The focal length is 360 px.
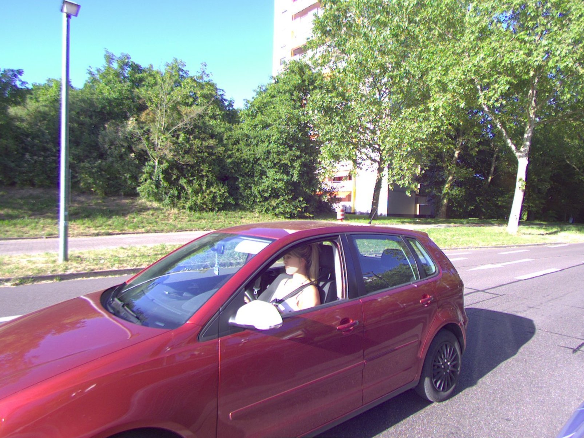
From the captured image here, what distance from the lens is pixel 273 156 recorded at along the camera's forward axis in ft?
73.4

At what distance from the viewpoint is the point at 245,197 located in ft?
72.2

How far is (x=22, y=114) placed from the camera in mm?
21382

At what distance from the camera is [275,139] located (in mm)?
22718

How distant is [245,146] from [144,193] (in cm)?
665

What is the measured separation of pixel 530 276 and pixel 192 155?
57.9 ft

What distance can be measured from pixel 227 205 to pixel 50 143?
30.6 ft

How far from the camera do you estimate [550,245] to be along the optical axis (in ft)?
58.6

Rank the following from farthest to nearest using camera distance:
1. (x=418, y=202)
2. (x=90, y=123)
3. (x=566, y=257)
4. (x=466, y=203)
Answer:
(x=418, y=202), (x=466, y=203), (x=90, y=123), (x=566, y=257)

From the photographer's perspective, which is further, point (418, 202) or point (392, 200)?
point (418, 202)

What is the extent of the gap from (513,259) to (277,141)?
15.0 meters

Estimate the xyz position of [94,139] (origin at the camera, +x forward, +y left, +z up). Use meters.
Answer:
(20.53, 10.90, 4.22)

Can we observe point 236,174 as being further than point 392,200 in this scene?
No

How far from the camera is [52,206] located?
17.0 metres

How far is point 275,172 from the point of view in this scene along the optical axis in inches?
869

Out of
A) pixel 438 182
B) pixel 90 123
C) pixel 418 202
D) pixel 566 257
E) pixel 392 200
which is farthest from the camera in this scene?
pixel 418 202

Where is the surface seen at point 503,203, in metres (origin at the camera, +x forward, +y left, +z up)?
(41.17, -24.74, 1.78)

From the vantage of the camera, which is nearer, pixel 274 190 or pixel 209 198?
pixel 209 198

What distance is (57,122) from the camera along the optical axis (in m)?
19.0

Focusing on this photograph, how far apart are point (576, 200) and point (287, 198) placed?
4543 centimetres

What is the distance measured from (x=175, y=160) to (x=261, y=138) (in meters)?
5.67

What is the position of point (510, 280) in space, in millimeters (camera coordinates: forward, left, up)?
(8365, -5181, -1408)

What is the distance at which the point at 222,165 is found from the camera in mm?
22041
